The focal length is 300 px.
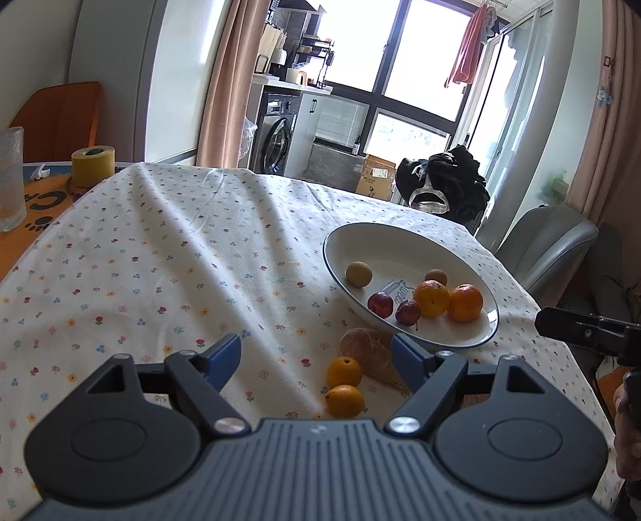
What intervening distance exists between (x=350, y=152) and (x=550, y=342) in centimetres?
275.8

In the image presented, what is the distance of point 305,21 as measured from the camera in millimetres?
2145

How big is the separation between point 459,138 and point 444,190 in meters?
1.629

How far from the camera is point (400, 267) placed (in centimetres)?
36.5

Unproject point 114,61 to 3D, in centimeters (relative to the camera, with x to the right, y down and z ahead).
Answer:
(-69.1, -70.2, 65.1)

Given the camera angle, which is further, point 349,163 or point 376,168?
point 349,163

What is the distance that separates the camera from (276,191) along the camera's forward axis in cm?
47.9

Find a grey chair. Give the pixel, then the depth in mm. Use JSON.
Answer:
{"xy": [549, 245], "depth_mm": 928}

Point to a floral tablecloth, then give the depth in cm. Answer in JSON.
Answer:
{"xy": [160, 261], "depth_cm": 27.2}

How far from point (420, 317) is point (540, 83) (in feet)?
4.584

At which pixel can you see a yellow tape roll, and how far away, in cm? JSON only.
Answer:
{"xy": [93, 165], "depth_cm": 35.5}

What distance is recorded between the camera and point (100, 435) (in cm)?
4.4

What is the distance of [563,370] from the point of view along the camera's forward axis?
283mm

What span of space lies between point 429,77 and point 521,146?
1.689 metres

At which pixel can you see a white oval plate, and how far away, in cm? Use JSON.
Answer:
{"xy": [353, 241], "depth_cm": 35.0}

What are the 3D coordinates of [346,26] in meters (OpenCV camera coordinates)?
(0.291, -2.364, 2.206)

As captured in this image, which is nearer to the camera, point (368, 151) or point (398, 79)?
point (398, 79)

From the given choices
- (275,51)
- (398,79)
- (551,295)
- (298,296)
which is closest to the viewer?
(298,296)

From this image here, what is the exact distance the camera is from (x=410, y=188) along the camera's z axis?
1272mm

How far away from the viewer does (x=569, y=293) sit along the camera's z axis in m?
1.046

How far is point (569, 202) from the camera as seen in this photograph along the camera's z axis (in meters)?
0.952
